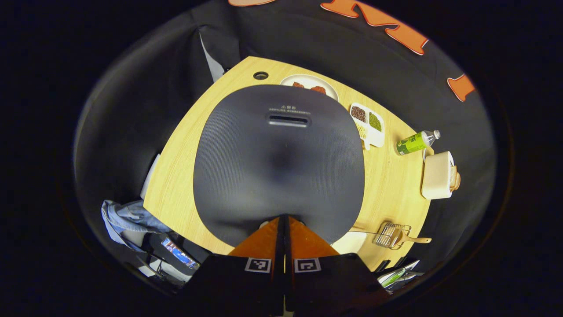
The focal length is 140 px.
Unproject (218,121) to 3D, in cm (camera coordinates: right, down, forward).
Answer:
(-7.7, -5.2, 15.2)

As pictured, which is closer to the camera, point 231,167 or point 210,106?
point 231,167

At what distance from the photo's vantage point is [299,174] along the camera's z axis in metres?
0.149

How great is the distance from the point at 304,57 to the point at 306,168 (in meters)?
0.599

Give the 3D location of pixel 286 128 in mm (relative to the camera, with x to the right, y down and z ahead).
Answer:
(5, -41, 156)

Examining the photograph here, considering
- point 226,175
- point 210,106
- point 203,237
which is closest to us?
point 226,175

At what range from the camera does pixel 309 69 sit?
0.511m

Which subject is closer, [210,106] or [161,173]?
[161,173]

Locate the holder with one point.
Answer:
[390, 234]

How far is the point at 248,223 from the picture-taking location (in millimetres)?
138

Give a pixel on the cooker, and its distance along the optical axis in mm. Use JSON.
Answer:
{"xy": [277, 163], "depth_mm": 149}

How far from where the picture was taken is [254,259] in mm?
69

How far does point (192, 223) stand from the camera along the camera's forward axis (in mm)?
289

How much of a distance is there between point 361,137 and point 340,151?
0.966ft

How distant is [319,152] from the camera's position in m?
0.155

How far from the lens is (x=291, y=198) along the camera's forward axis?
0.145 metres

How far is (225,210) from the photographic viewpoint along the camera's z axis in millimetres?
138

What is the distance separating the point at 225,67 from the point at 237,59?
14.1 cm

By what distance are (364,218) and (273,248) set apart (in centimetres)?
38.9
